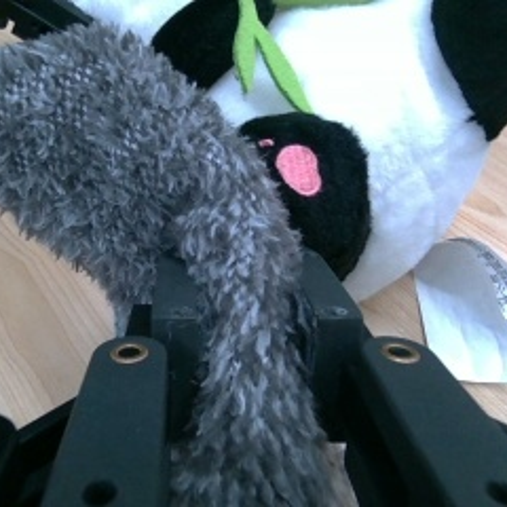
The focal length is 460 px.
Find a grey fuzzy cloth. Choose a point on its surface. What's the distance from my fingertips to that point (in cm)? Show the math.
Where the fingertips would meet: at (236, 280), depth ≈ 11.2 cm
Grey fuzzy cloth: at (94, 142), depth ≈ 9.8 cm
Ahead = object depth − fingertip depth = 9.8 − 11.2 = -1.4 cm
Right of the fingertips ≈ -3.1 cm
Down from the fingertips ≈ -3.0 cm
Total distance = √(ahead² + right² + down²) = √((-1.4)² + (-3.1)² + (-3.0)²) = 4.5 cm
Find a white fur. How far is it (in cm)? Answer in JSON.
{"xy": [360, 49], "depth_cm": 14.7}
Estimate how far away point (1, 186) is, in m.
0.099
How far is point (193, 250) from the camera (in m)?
0.089
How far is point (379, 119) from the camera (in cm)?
14.5
